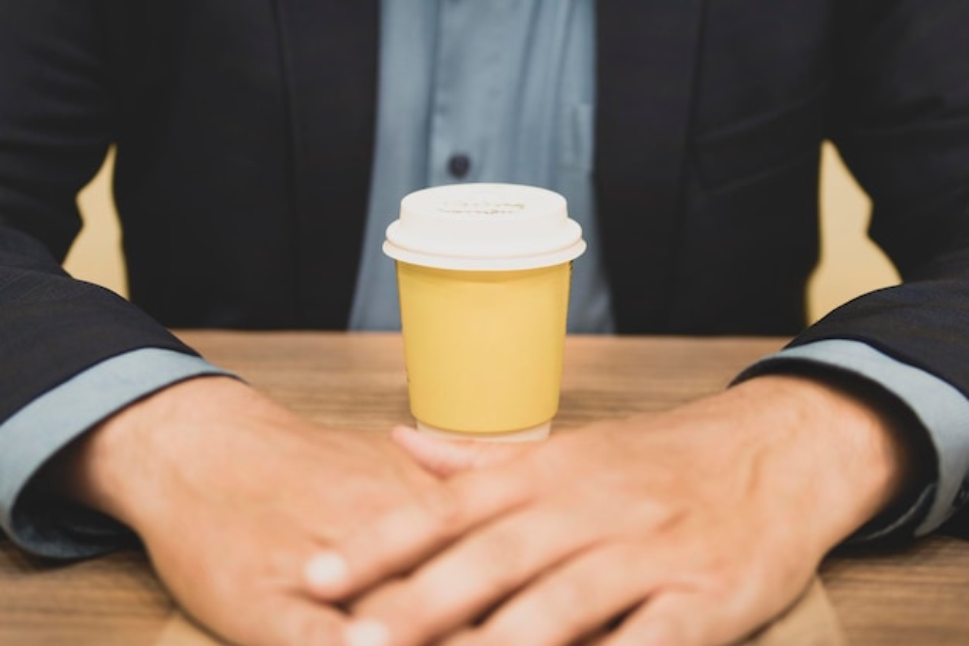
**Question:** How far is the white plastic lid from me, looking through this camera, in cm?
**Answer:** 62.8

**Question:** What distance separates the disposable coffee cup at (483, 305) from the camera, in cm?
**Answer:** 64.1

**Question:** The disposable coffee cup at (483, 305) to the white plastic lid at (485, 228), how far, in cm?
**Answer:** 3.2

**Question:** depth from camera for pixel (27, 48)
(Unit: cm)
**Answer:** 84.3

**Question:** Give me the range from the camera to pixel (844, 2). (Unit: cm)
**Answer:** 92.8

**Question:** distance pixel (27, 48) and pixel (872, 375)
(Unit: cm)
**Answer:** 47.4

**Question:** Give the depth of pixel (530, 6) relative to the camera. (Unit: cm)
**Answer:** 93.2

